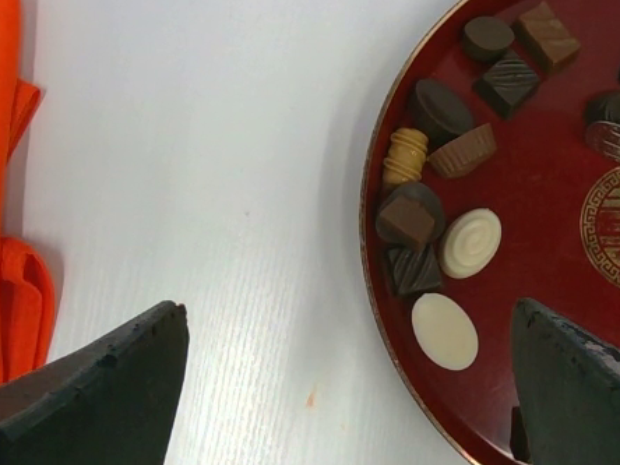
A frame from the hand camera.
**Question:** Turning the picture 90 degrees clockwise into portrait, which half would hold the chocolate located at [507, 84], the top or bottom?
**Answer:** Bottom

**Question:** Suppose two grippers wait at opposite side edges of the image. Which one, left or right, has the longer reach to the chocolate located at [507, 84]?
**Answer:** Left

